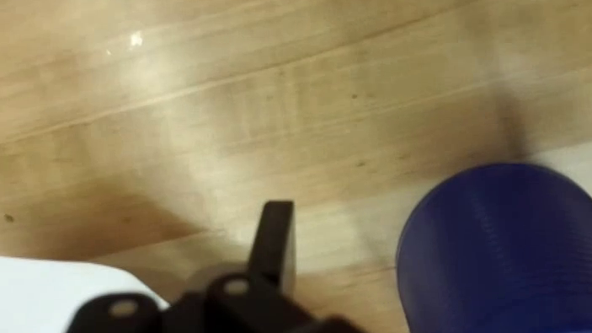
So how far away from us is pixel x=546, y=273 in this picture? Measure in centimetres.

15.1

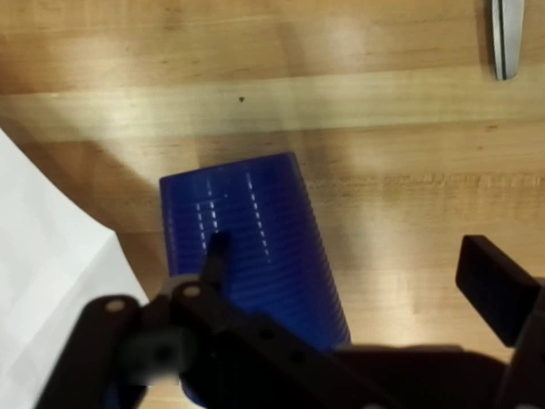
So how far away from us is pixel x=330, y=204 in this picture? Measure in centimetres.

22.5

